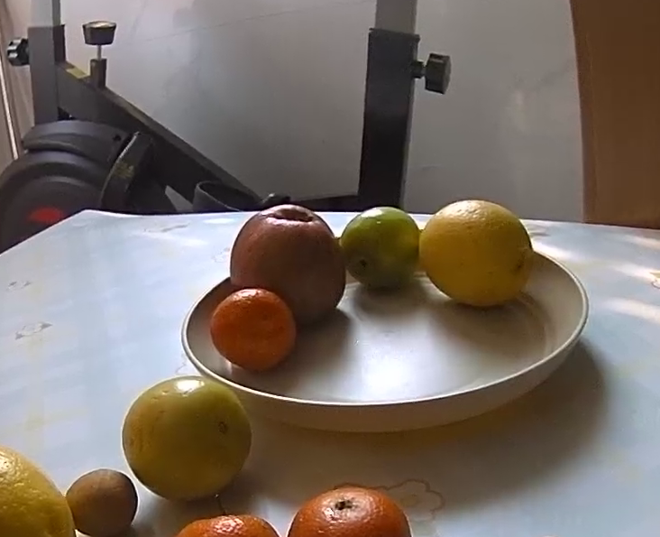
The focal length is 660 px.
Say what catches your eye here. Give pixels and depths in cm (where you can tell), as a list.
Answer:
- cream plate (434, 378)
- apple (287, 263): 33.4 cm

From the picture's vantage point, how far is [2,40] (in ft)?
4.38

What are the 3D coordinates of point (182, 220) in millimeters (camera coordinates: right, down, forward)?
(-134, -46, 615)

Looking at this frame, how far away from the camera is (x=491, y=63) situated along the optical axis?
3.523 feet

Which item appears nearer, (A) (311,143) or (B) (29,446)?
(B) (29,446)

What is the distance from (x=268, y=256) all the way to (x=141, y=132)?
77.1 centimetres

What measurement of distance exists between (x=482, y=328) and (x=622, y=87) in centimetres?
27.6

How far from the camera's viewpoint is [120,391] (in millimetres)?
328

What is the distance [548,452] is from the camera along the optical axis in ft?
0.80

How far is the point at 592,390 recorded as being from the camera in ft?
0.92

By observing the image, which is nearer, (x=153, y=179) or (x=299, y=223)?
(x=299, y=223)

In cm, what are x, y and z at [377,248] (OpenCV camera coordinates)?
(2.6, -1.1, 37.5)

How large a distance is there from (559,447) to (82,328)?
302 mm

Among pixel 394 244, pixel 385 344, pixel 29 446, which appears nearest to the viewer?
pixel 29 446

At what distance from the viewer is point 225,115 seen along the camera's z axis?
1291mm

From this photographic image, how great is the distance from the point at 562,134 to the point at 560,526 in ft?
3.19

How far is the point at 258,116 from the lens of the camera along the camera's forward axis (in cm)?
126.8

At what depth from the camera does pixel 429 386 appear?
11.45 inches
